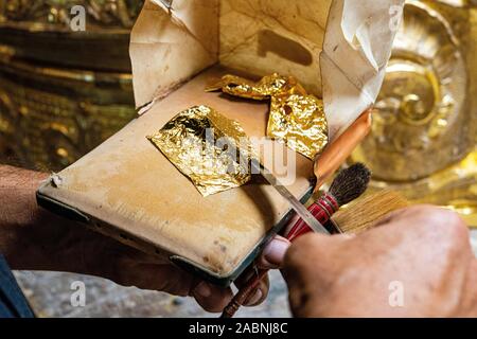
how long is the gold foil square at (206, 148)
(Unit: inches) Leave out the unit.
3.1
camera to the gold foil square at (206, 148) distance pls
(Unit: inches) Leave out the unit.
33.6
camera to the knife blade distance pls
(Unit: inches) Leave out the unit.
31.7
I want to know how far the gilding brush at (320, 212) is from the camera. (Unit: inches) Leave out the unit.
33.0
